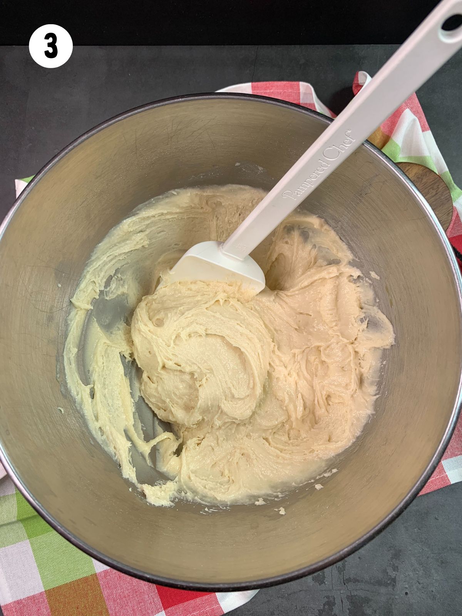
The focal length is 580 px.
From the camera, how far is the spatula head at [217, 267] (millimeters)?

356 millimeters

